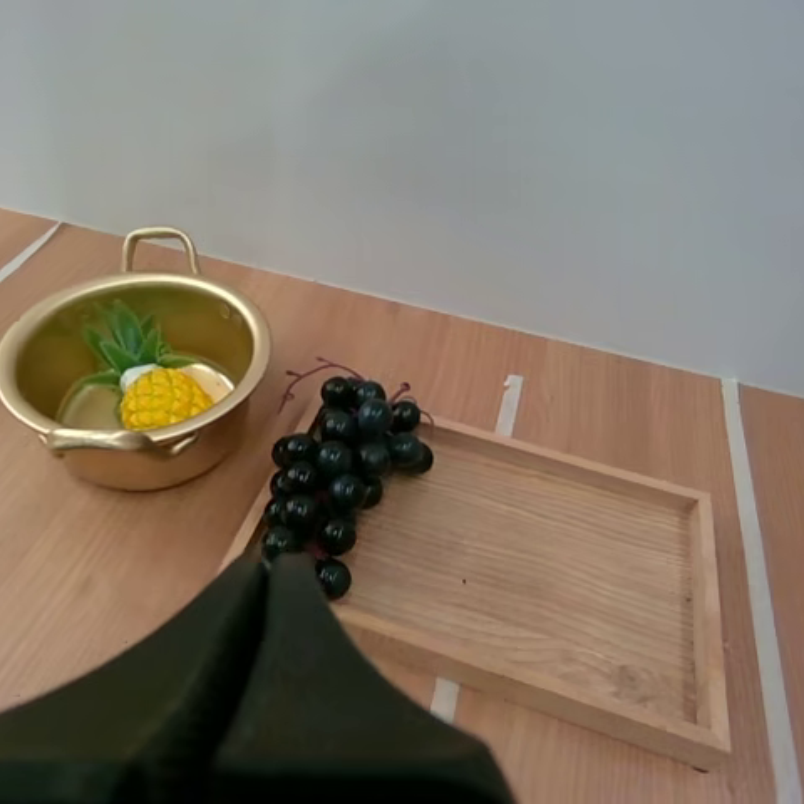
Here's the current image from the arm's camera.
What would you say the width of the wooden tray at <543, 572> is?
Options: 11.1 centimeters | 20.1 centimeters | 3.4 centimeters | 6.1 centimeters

20.1 centimeters

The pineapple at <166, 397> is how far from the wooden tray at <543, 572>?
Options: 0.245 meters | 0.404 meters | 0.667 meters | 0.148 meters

0.245 meters

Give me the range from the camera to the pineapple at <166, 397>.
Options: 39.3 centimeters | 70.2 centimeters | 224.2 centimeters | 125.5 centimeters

39.3 centimeters

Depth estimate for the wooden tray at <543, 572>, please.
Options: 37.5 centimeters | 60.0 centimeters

37.5 centimeters

